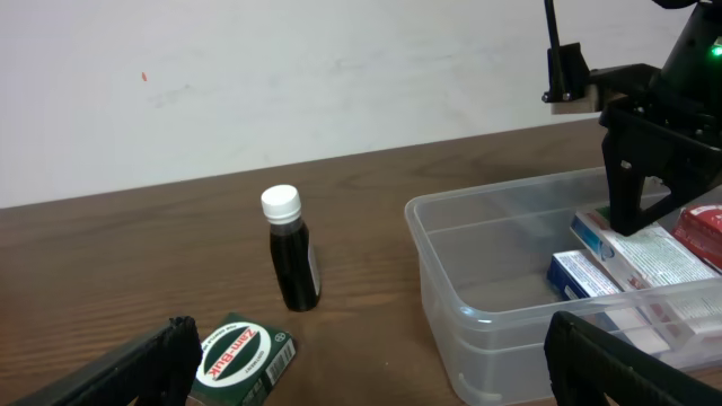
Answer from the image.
Along the approach axis only, how far from the fingertips to the bottle? A rough figure will do.
Answer:
Around 18 centimetres.
Estimate how far the green box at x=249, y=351 sits to the left or right of the gripper tips. A rough figure will do.
Answer:
8 centimetres left.
From the fingertips, how far forward (along the gripper axis) is the green box? A rough figure will do.
Answer:
Around 12 centimetres.
What lateral offset separates the bottle from the gripper's fingertips? A rough figure will do.
Answer:
6 centimetres left.
